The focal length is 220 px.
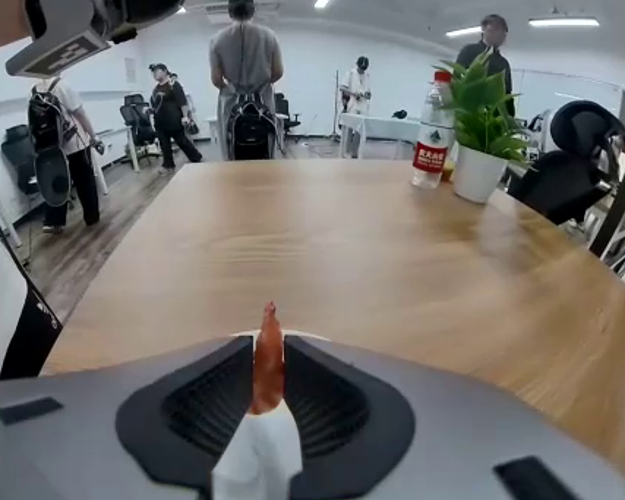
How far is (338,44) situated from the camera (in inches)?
163.28

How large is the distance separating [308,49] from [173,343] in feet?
20.327

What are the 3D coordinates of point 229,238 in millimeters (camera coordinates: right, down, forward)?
(-107, -14, 272)

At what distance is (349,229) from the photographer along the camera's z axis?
1.031ft

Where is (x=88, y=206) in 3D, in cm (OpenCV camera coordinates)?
(-221.9, -40.4, 150.2)

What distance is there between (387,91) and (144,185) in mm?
5903

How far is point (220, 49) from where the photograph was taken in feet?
3.371

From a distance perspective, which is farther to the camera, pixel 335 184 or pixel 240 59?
pixel 240 59

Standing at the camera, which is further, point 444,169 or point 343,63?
point 343,63

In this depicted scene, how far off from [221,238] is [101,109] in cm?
513.5

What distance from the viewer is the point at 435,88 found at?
1.237 feet

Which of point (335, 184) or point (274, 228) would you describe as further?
point (335, 184)

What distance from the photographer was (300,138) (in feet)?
17.172

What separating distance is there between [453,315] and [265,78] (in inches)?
64.57

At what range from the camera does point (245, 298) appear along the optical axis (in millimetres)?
199

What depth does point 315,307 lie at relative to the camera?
202mm

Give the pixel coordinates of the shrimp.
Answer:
[265, 371]

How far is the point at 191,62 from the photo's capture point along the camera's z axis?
3562 millimetres
